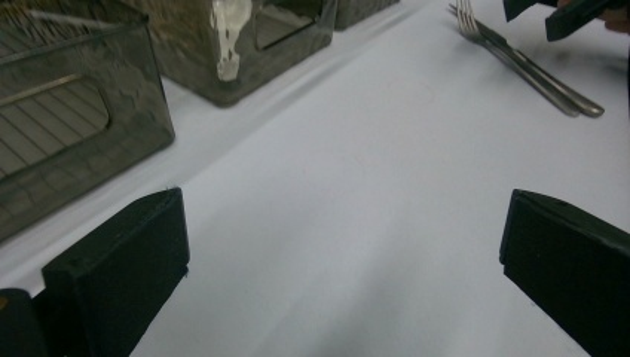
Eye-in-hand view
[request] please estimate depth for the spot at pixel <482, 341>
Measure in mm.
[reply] 143 millimetres.
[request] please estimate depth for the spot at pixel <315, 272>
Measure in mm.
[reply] 157 millimetres.
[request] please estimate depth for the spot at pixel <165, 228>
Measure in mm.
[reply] 76 millimetres.
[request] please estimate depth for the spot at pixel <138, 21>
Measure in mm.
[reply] 149 millimetres.
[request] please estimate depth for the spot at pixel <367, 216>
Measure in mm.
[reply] 183 millimetres.
